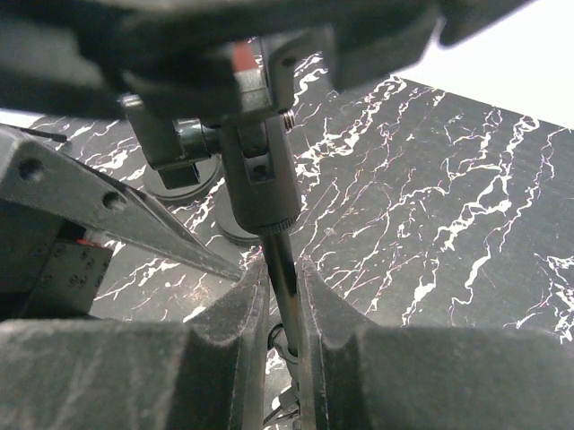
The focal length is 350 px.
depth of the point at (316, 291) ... 10 cm
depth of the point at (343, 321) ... 8 cm
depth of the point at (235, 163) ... 9 cm
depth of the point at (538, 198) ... 43 cm
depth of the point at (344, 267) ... 41 cm
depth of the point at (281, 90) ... 8 cm
